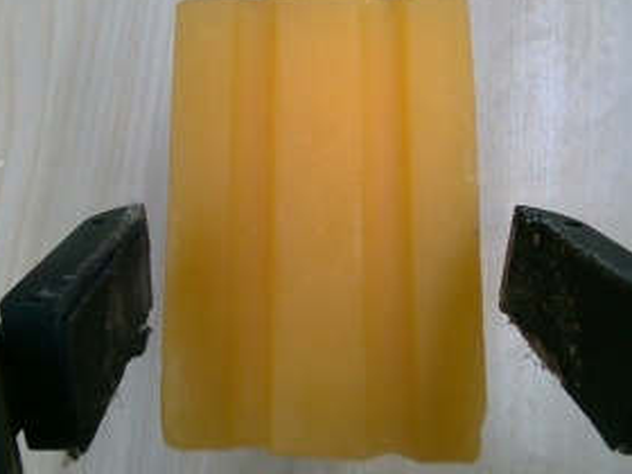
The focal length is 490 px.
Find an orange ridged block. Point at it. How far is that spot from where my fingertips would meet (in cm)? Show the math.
Where the fingertips would meet: pixel (326, 235), depth ~ 11.4 cm
Orange ridged block: pixel (321, 357), depth ~ 10.5 cm
Ahead = object depth - fingertip depth = 10.5 - 11.4 = -0.9 cm
Right of the fingertips ~ -0.2 cm
Down from the fingertips ~ 2.6 cm
Straight-line distance = sqrt(ahead**2 + right**2 + down**2) = sqrt((-0.9)**2 + (-0.2)**2 + 2.6**2) = 2.8 cm
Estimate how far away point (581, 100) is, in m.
0.191
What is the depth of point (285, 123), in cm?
11.3
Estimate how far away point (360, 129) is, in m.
0.112
